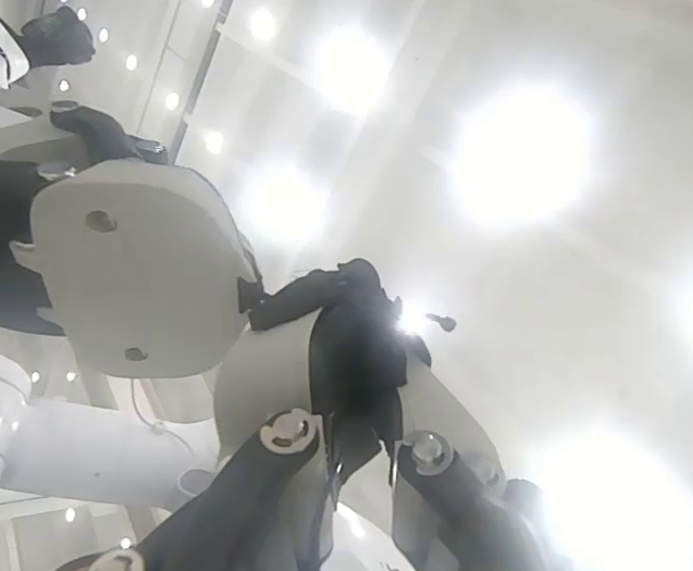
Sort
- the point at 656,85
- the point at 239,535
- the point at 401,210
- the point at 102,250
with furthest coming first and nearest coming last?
1. the point at 401,210
2. the point at 656,85
3. the point at 102,250
4. the point at 239,535

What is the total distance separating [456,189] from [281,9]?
10.321ft

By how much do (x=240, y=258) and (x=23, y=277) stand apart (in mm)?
53

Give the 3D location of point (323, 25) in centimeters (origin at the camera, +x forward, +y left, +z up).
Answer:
(605.1, 24.0, 300.9)

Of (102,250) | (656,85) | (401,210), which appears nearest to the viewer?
(102,250)

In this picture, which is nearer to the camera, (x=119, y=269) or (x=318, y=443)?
(x=318, y=443)

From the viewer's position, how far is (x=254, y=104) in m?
6.204

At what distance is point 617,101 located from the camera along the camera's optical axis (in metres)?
4.626

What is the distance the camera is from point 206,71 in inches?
257.44

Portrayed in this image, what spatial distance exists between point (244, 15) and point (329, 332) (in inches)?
284.42

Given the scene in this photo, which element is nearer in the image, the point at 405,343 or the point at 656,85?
the point at 405,343

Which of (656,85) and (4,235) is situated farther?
(656,85)

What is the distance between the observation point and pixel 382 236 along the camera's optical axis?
222.89 inches

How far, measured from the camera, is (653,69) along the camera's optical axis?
449.5 centimetres

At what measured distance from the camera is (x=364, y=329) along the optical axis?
0.119 meters

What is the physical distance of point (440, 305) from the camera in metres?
5.372

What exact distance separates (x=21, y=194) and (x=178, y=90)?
7.231 m

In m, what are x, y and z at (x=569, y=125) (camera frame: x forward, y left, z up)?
(4.841, -2.218, 1.539)

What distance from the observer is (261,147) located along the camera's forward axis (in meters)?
6.119

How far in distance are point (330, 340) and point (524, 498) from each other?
0.179 ft

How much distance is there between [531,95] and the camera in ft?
16.542

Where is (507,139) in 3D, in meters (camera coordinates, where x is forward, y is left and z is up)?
(5.134, -1.700, 1.479)

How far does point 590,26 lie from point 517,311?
2.819 m
